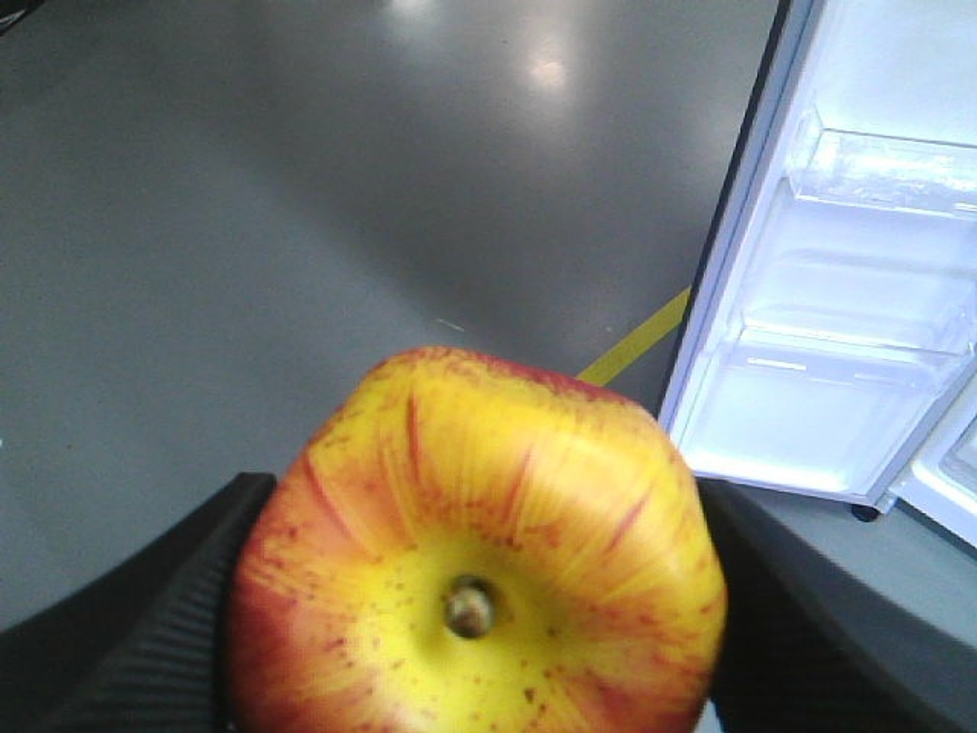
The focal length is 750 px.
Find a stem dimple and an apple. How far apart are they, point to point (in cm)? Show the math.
Stem dimple: at (469, 608), depth ≈ 9.9 cm
Apple: at (472, 487), depth ≈ 9.6 cm
Gap in the image plane ≈ 1.6 cm
Depth gap = 9.9 − 9.6 = 0.3 cm
Distance = √(gap in the image plane² + depth gap²) = √(1.6² + 0.3²) = 1.6 cm
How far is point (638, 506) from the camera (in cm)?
9.6
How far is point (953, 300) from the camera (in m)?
0.936
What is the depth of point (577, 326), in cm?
161.5
